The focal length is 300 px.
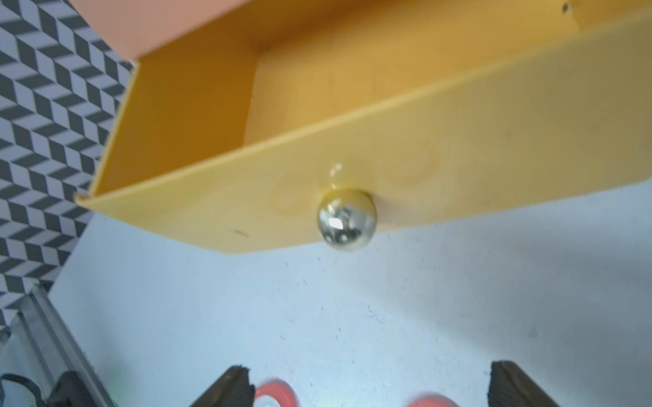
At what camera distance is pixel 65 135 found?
516mm

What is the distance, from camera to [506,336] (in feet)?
0.614

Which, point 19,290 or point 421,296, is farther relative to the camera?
point 19,290

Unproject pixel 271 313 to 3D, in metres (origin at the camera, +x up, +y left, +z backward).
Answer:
(-0.093, 0.048, -0.277)

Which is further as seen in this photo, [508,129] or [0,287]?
[0,287]

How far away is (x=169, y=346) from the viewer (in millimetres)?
325

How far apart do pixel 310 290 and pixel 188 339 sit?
5.77 inches

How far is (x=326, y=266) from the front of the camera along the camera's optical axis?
265mm

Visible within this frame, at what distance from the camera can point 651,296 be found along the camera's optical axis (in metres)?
0.161

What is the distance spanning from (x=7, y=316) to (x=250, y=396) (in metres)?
0.648

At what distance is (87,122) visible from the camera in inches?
21.01

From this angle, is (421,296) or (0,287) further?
(0,287)

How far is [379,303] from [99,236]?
0.446 meters

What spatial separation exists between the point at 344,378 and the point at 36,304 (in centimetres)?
52.2

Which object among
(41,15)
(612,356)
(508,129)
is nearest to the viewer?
(508,129)

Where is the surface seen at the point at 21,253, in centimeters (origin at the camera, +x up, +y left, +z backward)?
(-7.3, 47.8, -51.1)

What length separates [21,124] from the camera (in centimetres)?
47.6

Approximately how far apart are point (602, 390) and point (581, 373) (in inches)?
0.44

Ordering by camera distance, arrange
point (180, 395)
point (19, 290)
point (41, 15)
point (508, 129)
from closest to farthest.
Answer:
point (508, 129), point (180, 395), point (41, 15), point (19, 290)

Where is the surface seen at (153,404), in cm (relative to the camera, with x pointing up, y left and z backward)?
(-18.5, 16.9, -30.9)

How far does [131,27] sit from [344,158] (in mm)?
105

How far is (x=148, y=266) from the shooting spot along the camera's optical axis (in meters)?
0.388

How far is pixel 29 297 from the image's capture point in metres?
0.509
